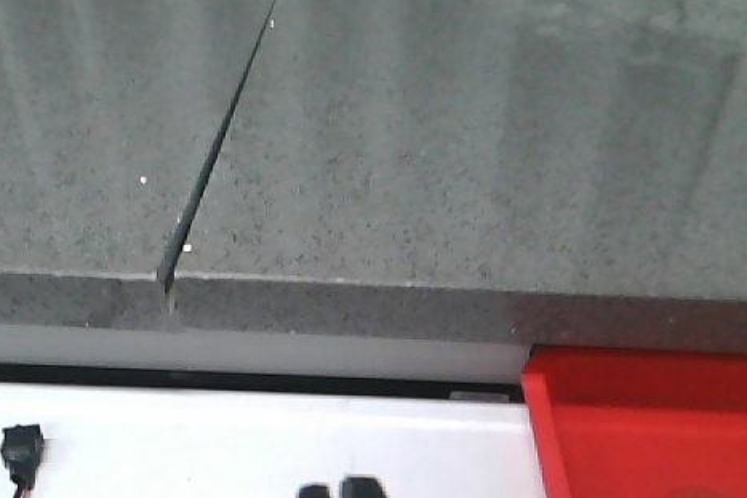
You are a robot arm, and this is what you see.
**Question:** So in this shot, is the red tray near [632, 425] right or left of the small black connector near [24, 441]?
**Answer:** right

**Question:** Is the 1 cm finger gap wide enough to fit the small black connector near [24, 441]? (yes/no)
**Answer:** no

